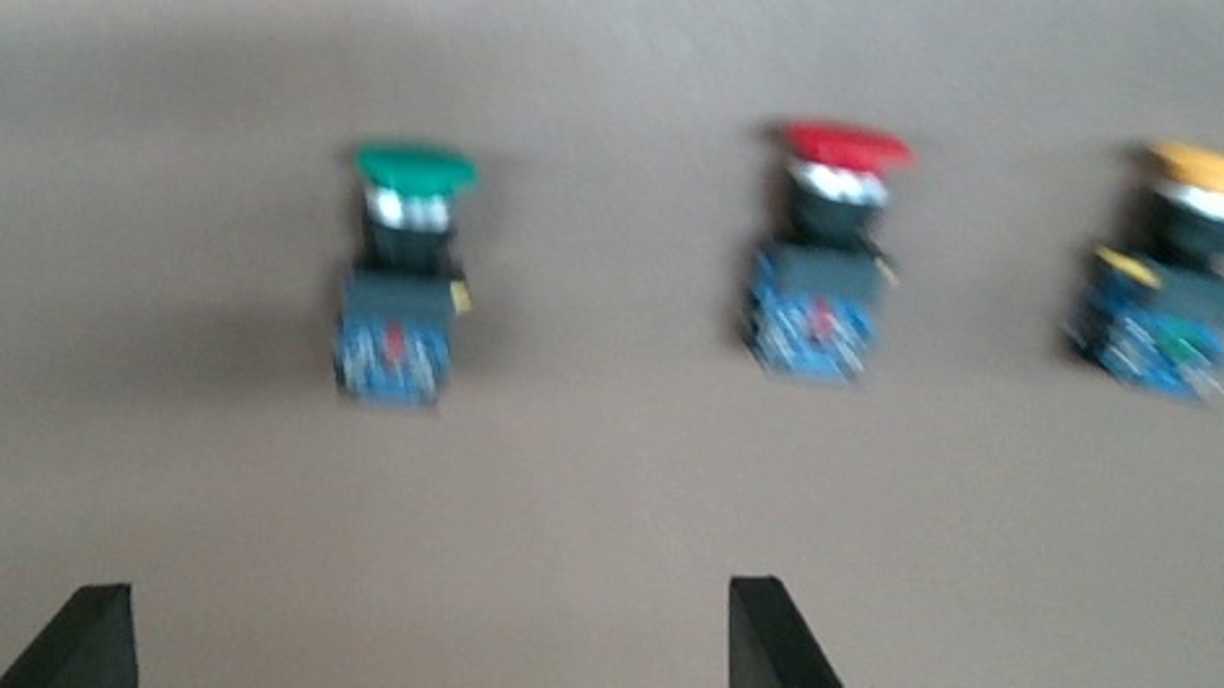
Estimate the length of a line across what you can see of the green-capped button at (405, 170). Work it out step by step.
Physical span ≈ 3.5 cm
Endpoints: (360, 170), (475, 170)
Span in pixels = 475 - 360 = 115 px
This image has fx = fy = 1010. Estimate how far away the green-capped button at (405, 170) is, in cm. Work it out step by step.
Distance = focal length * physical span / span in pixels = 1010 * 3.5 / 115 = 30.7 cm
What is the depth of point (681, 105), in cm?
32.5
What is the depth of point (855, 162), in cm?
30.5
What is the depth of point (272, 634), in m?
0.364
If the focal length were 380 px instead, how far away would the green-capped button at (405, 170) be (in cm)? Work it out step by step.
Distance = focal length * physical span / span in pixels = 380 * 3.5 / 115 = 11.6 cm
